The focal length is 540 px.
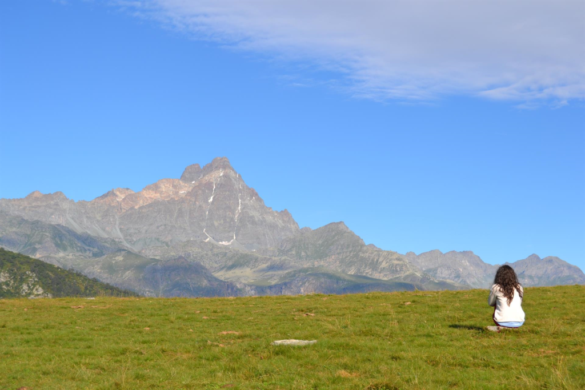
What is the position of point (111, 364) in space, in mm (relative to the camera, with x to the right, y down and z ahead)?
(-7575, 7084, 22469)

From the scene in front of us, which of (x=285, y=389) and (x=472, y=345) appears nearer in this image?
(x=285, y=389)

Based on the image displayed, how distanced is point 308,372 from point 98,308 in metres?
26.1

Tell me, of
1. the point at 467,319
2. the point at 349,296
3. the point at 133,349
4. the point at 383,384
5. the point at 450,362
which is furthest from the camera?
the point at 349,296

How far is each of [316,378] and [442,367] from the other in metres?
4.90

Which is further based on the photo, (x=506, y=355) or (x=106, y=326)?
(x=106, y=326)

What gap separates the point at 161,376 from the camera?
19.7m

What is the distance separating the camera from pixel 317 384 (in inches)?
690

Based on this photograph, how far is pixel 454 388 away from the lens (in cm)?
1698

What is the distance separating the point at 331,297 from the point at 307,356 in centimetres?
2383

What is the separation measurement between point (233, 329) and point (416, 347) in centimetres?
1111

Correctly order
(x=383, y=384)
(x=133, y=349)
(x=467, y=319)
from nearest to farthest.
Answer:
(x=383, y=384)
(x=133, y=349)
(x=467, y=319)

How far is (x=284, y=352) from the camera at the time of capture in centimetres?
2230

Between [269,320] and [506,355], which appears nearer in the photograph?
[506,355]

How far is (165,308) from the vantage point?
39.8 meters

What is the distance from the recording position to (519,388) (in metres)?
16.2

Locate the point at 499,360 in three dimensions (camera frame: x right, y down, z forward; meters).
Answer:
(7.76, 6.21, 20.11)

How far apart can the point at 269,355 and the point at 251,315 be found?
1345 cm

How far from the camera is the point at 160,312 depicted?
123 ft

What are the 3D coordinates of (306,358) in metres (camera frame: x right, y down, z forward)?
(0.55, 6.40, 21.00)

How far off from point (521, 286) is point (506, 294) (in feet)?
5.73

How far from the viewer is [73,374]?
2061cm

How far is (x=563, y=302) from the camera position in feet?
114
